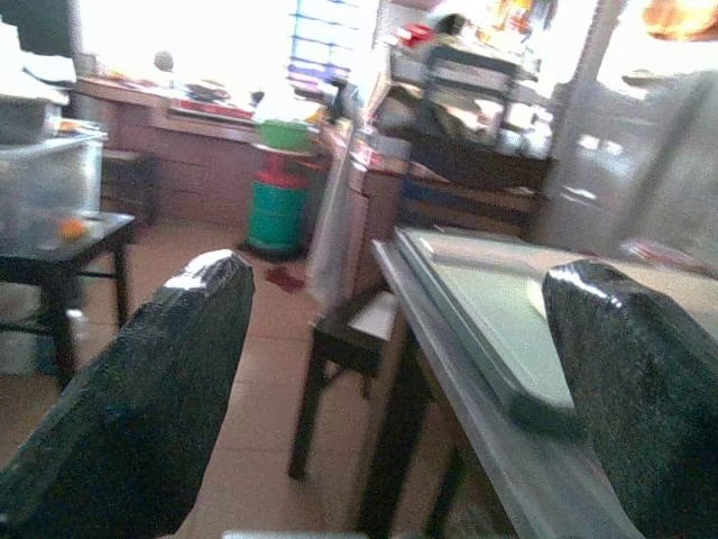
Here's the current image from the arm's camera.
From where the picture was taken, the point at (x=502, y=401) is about 306 mm away.
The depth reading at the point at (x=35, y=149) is 976 mm.
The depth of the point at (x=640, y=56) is 1073 mm.
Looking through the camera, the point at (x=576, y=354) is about 87 mm away.
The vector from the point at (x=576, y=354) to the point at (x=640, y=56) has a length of 1268 mm.
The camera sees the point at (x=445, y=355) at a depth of 365 mm.
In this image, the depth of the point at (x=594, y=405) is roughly 81 mm.
